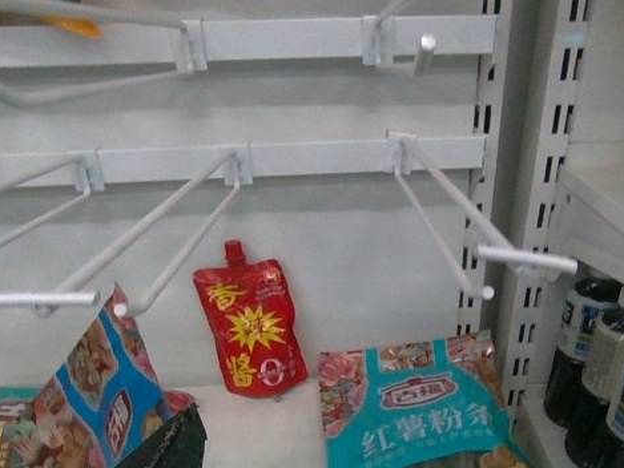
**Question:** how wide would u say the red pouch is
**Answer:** Maybe 3 in.

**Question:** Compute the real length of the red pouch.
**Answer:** Roughly 7 in at its longest.

